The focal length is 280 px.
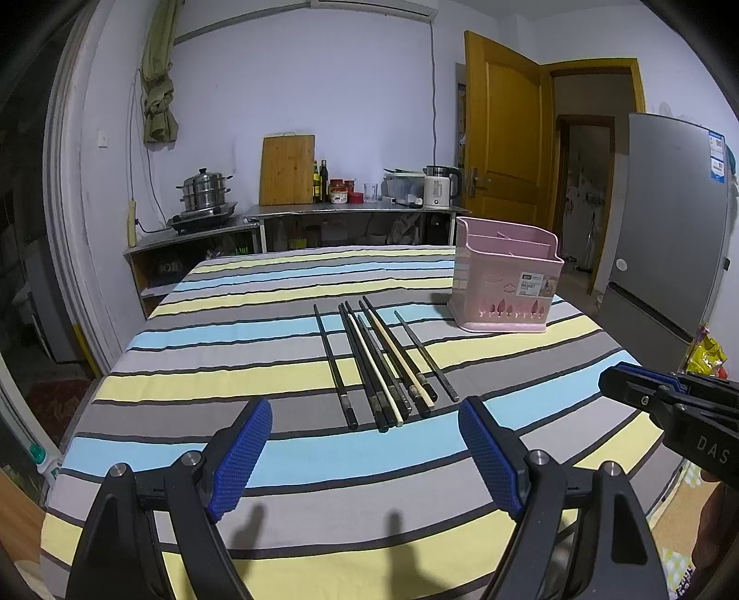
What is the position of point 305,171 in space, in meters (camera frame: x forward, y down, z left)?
(1.461, -0.879, 0.348)

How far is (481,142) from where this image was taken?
132.3cm

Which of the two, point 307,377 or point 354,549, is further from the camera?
point 307,377

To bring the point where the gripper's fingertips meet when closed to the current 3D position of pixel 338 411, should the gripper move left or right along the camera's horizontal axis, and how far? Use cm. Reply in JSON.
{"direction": "left", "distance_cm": 2.4}

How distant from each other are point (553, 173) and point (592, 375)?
2036 millimetres

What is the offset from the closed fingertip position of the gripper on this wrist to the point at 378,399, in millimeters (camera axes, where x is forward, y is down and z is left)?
(126, 36, -12)

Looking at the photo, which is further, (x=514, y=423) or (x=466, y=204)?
(x=466, y=204)

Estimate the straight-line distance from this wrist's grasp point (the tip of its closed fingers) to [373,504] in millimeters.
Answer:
98

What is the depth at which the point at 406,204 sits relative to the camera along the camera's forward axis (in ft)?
4.763

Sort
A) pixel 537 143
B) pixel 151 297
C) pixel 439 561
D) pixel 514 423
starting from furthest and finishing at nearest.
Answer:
pixel 537 143 > pixel 151 297 > pixel 514 423 > pixel 439 561

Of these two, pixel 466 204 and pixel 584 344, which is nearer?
pixel 584 344

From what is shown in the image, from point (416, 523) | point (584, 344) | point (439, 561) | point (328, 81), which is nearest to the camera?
point (439, 561)

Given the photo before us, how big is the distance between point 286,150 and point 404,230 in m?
0.886

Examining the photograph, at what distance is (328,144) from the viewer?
4.817 ft

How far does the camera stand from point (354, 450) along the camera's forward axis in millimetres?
209

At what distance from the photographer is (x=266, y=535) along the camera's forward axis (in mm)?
140

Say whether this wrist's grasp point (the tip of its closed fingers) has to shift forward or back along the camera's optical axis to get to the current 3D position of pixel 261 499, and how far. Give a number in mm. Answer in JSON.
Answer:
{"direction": "forward", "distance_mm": 33}

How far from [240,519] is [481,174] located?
1805mm

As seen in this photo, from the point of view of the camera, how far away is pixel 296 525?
14.9cm

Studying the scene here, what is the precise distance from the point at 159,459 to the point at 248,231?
3.995ft

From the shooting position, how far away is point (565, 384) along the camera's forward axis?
0.858ft

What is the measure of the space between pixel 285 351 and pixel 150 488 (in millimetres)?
269

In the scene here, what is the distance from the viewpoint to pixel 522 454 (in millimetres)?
71

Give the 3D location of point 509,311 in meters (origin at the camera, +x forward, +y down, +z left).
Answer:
(0.353, -0.016, -0.196)

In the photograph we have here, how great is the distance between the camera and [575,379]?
0.267 meters

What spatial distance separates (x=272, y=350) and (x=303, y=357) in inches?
1.69

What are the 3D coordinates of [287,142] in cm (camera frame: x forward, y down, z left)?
(137.3, -105.7, 45.5)
